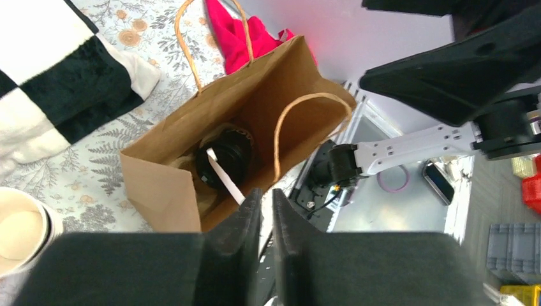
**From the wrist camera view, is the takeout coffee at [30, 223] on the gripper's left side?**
yes

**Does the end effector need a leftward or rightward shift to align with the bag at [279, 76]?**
right

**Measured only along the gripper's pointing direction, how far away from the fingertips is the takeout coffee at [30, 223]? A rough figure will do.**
roughly 6 centimeters

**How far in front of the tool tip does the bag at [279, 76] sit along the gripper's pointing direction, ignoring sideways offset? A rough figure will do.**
roughly 27 centimeters

